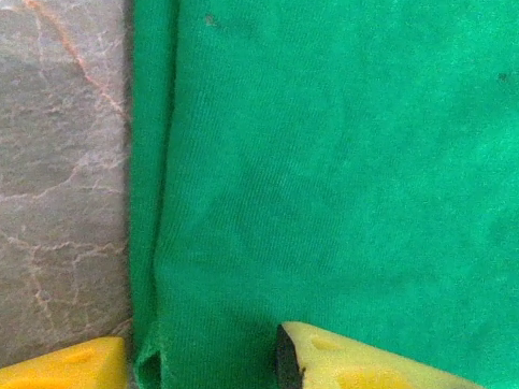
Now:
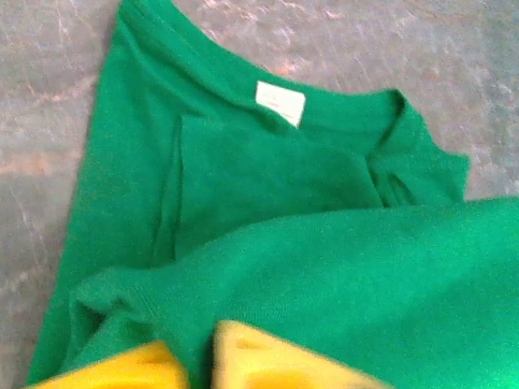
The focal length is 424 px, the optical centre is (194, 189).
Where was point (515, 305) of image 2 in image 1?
out of view
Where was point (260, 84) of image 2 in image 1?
out of view
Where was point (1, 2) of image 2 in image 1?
out of view
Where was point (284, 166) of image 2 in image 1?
out of view
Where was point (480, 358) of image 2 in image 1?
out of view
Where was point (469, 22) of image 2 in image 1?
out of view
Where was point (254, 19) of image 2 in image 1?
out of view
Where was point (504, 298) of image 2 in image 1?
out of view
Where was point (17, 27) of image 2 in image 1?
out of view
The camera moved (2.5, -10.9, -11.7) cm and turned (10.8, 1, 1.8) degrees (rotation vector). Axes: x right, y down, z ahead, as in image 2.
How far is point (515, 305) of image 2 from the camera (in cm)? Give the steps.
In image 1: out of view, so can't triangulate
Estimated depth: about 12.9 cm
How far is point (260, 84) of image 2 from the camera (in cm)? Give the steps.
In image 1: out of view, so can't triangulate
Estimated depth: about 23.6 cm
